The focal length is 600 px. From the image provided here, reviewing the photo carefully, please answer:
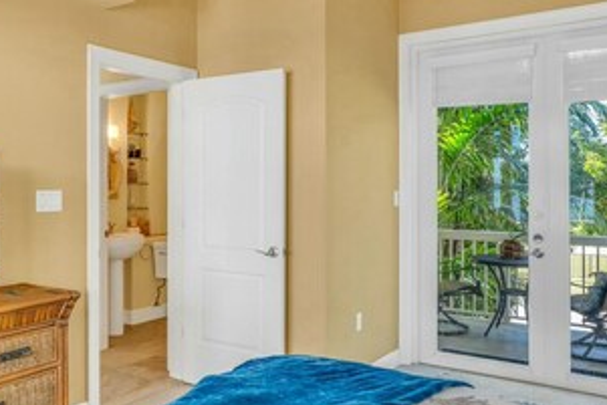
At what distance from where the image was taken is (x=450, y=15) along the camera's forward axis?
4303 mm

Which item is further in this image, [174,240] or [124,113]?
[124,113]

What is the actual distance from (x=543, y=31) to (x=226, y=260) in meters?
2.52

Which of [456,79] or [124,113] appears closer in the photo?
[456,79]

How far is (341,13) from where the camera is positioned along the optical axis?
3737 mm

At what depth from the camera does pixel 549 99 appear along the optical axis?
4.06 m

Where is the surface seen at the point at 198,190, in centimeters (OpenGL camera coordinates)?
(-71, 8, -390)

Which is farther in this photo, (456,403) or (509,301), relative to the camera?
(509,301)

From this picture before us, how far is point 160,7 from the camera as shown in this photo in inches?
144

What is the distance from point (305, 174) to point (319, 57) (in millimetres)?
710

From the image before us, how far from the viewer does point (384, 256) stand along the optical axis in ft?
14.2

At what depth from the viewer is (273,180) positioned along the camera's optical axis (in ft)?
11.9

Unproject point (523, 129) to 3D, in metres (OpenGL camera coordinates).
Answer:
(1.43, 0.49, -4.17)

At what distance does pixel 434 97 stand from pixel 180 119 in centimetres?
185

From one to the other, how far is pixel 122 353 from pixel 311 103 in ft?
8.03

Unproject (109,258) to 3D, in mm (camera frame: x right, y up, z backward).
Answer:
(-1609, -463, -4799)

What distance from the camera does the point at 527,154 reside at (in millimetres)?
4153

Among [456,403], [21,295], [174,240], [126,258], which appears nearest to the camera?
[456,403]

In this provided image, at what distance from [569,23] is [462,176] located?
1180mm

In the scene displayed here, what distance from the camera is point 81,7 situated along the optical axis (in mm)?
3090

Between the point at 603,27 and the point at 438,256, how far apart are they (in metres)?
1.82

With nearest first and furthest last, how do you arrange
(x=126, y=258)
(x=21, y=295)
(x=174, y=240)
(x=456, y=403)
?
(x=456, y=403), (x=21, y=295), (x=174, y=240), (x=126, y=258)

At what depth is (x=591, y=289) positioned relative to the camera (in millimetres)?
4044
